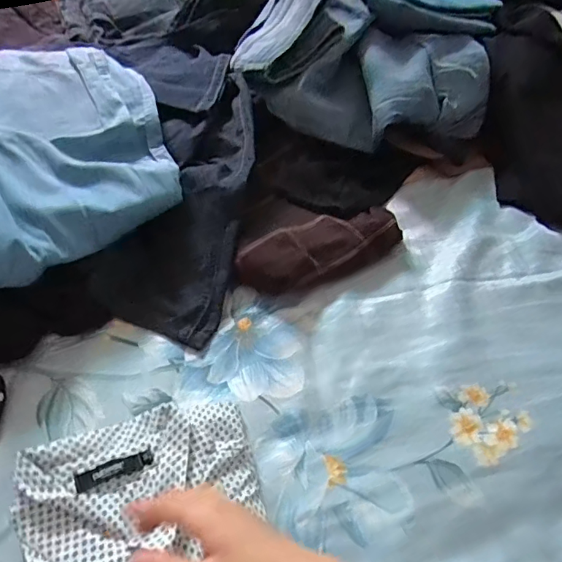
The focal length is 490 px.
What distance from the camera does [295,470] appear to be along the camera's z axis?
0.485m

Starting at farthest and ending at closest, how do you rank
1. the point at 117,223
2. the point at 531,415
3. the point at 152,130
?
the point at 152,130 → the point at 117,223 → the point at 531,415

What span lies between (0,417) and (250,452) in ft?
0.823

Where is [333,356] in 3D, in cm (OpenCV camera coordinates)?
(6.1, 8.7, 56.3)

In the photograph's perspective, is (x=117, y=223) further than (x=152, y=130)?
No

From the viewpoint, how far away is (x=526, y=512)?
0.470 m

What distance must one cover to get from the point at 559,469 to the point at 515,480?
0.171 ft

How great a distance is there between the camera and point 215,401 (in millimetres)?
515

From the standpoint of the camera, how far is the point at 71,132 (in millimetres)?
641

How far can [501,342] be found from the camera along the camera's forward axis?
58.3cm

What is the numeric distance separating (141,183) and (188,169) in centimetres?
8.4

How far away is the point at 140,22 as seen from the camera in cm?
92.6

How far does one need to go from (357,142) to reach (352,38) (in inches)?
6.56

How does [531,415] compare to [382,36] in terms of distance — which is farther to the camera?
[382,36]

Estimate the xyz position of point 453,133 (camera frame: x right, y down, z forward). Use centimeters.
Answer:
(28.1, -24.0, 79.1)

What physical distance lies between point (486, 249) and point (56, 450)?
578 mm

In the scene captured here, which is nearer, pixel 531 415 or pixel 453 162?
pixel 531 415

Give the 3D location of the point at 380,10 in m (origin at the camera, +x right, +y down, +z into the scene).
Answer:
(0.159, -0.429, 0.773)

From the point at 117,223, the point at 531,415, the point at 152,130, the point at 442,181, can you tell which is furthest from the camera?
the point at 442,181

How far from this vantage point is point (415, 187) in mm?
749

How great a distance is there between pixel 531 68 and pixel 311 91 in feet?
1.160

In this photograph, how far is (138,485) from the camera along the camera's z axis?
439 mm

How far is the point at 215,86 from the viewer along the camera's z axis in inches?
30.54
